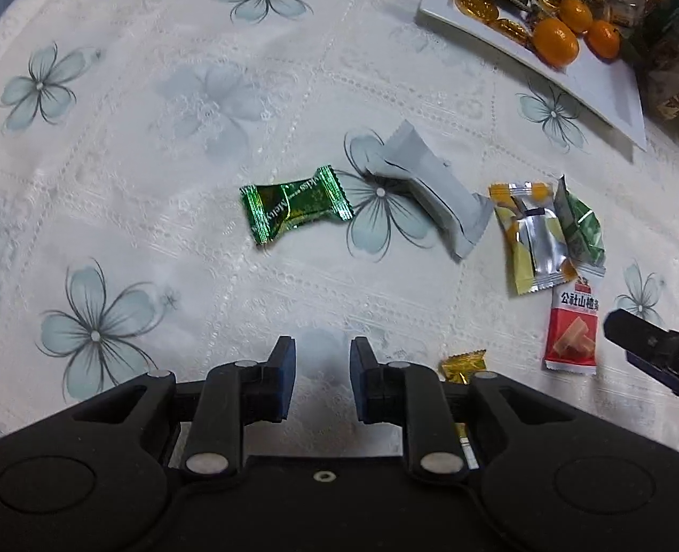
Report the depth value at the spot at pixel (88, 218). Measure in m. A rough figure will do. The spot at pixel (88, 218) has a depth from the camera of 0.19m.
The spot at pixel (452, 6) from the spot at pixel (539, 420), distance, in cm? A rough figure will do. As the crow flies, the spot at pixel (452, 6) to the spot at pixel (539, 420) is 32cm.
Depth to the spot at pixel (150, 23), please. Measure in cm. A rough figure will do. Along the camera's viewing axis, the spot at pixel (150, 23) is 22cm out.
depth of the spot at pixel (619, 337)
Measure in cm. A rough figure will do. Looking through the camera, the spot at pixel (619, 337) is about 18cm away.
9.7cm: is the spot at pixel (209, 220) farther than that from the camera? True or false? True.
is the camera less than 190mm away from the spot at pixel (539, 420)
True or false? True.
